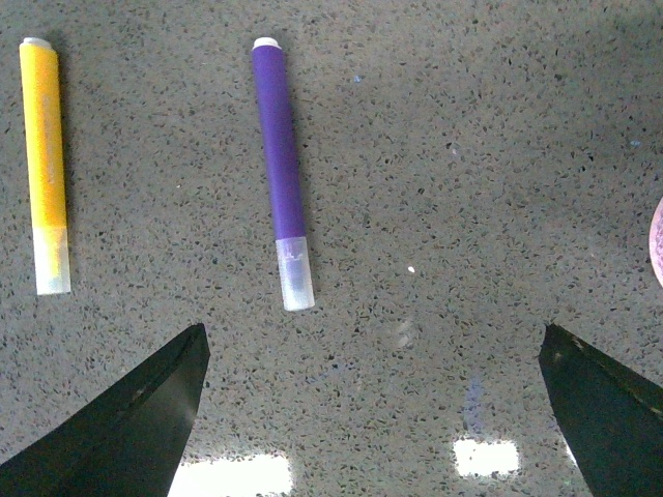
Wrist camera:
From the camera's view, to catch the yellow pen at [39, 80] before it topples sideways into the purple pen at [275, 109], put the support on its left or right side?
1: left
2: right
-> 2
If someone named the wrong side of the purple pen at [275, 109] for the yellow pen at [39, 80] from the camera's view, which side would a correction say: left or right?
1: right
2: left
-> 2
